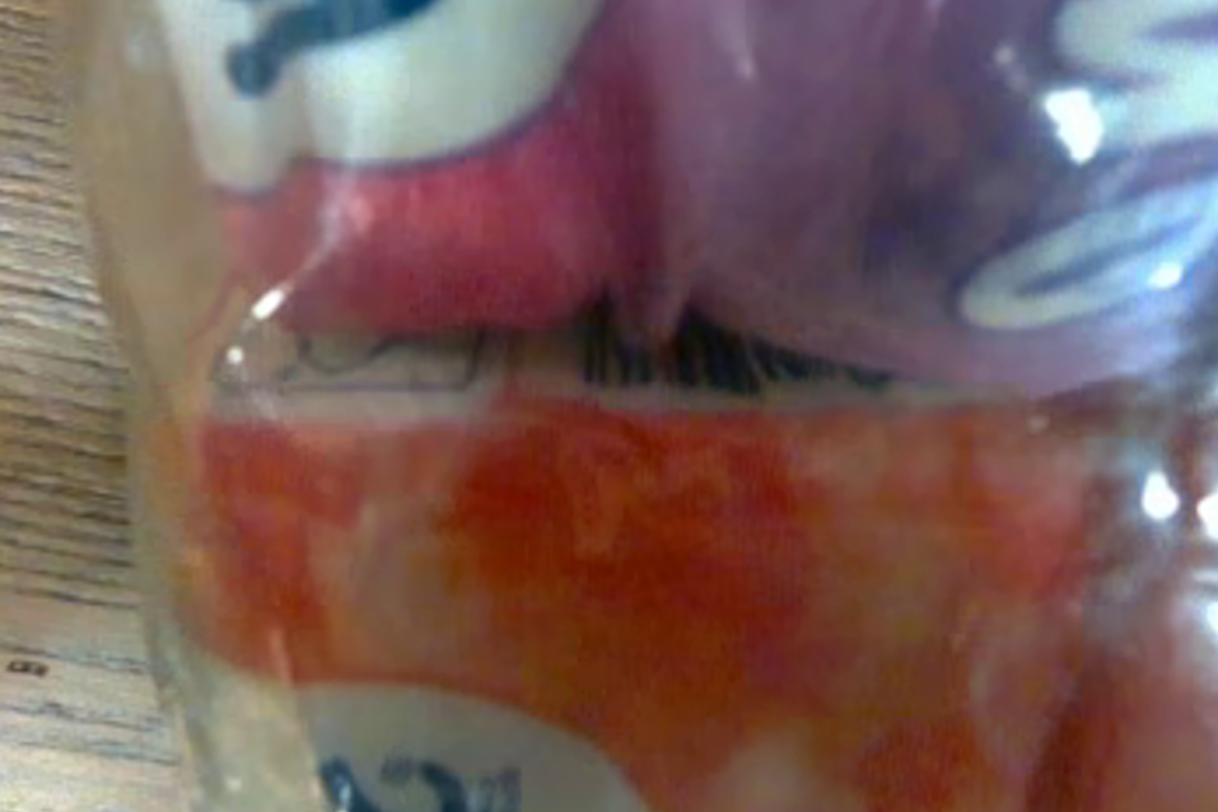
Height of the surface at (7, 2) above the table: 0.0 centimetres.
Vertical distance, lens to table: 9.5 centimetres.
